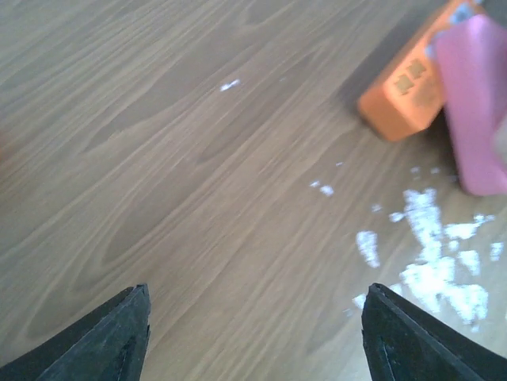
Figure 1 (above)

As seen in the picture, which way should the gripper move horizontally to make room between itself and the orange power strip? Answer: left
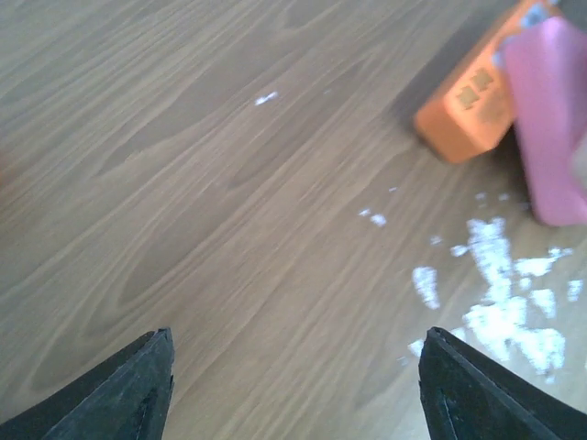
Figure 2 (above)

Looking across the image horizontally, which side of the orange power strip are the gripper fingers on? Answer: left
